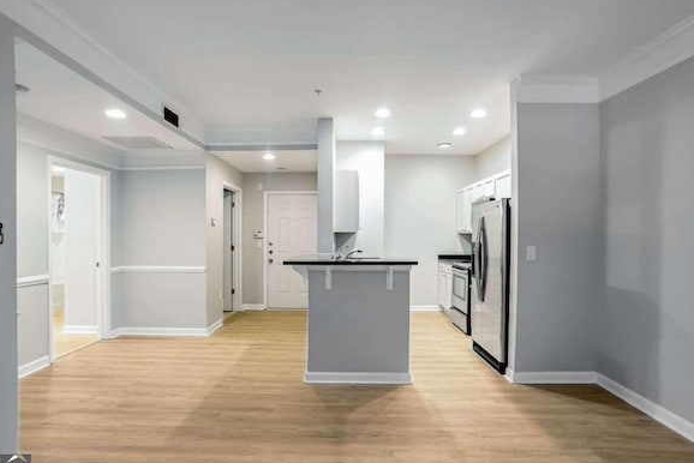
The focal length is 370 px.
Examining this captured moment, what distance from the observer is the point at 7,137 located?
1839 millimetres

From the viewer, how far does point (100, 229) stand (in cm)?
457

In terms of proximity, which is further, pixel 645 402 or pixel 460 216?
pixel 460 216

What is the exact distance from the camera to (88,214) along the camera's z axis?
4.69m

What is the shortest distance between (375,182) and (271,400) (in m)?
3.12

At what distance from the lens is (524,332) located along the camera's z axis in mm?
3271

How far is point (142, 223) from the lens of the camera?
15.8ft

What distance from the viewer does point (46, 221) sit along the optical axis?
371 cm

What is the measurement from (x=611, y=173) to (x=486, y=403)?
2.16m

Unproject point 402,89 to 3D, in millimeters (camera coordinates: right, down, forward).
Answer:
(513, -1315, 3370)

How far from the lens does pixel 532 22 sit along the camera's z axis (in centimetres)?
233

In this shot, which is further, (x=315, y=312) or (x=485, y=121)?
(x=485, y=121)

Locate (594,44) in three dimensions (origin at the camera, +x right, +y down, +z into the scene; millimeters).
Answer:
(1778, -1341, 2645)

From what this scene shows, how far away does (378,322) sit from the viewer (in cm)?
332

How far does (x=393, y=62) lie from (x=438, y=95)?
0.87 m

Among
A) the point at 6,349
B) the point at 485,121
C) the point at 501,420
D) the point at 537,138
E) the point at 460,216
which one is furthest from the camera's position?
the point at 460,216

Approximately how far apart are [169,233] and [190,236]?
280 millimetres

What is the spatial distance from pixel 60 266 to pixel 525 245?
310 inches

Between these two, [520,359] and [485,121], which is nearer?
[520,359]

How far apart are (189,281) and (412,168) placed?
3884 mm

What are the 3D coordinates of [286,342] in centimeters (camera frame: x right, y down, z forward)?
(-75, 136, 451)

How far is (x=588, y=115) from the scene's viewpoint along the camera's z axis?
3247 millimetres

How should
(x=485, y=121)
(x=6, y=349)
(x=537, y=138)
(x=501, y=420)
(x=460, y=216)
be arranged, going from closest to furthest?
(x=6, y=349)
(x=501, y=420)
(x=537, y=138)
(x=485, y=121)
(x=460, y=216)
